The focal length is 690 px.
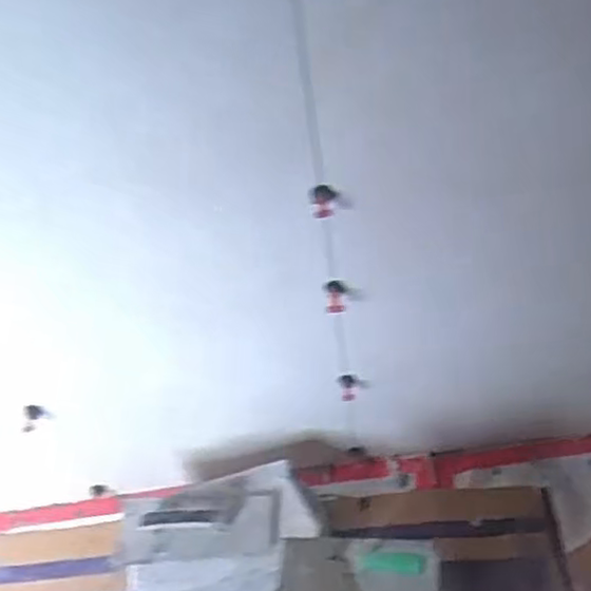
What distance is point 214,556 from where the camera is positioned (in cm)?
125.0

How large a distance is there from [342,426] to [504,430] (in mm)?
386

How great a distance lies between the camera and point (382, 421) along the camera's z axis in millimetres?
1404

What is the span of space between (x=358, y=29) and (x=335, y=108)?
0.400 ft

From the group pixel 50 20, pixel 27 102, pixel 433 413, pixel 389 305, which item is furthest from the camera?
pixel 433 413

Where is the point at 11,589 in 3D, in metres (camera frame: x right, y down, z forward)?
(-0.580, 0.603, 1.507)

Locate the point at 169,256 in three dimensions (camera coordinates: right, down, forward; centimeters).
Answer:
(-18.8, -6.0, 106.0)

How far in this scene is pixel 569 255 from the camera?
118.8cm

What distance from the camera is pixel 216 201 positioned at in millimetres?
973

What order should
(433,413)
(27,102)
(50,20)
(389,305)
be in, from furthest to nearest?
(433,413) → (389,305) → (27,102) → (50,20)

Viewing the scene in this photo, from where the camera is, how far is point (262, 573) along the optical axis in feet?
4.091

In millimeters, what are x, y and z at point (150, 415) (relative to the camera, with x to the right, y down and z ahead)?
(-273, 227, 1355)

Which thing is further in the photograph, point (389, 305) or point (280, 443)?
point (280, 443)

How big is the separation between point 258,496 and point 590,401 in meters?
0.745

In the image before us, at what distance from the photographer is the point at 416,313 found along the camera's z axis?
1.232 meters

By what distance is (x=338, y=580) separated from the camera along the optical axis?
3.563 feet

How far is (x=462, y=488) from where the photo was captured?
58.94 inches

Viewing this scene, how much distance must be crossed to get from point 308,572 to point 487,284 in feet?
1.863

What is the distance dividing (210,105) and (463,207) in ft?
1.457

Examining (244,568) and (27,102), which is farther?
(244,568)

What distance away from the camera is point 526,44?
2.673 feet

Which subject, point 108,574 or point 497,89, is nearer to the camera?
point 497,89

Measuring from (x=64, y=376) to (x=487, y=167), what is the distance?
32.04 inches
